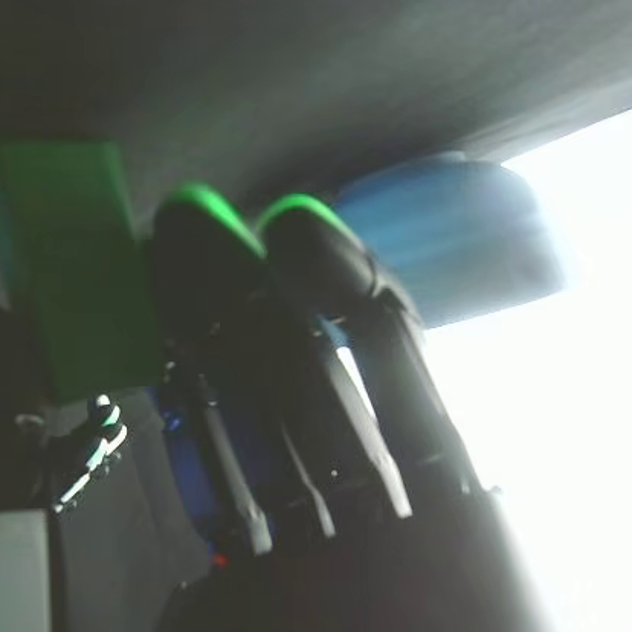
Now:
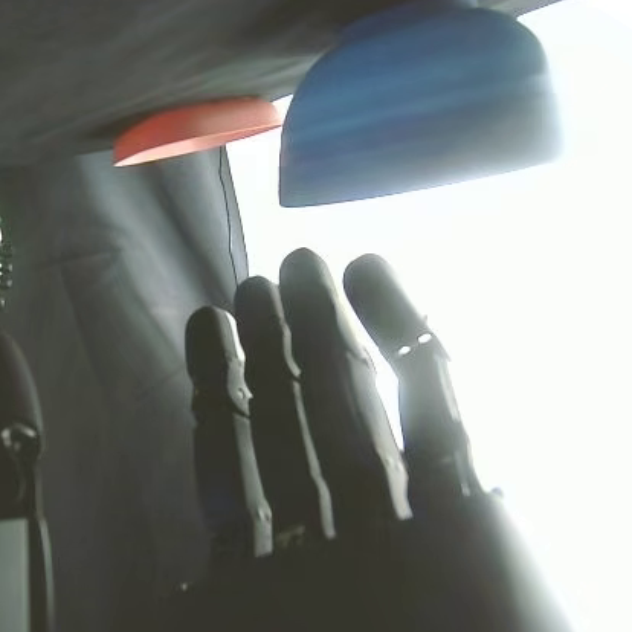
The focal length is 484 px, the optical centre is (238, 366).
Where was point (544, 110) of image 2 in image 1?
[543, 245]
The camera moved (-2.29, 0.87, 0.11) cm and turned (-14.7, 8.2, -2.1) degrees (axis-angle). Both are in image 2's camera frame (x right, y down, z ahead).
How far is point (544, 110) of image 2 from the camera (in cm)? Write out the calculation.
In image 1: (543, 245)
Lens distortion: too large to triangulate
Depth ≈ 17.5 cm
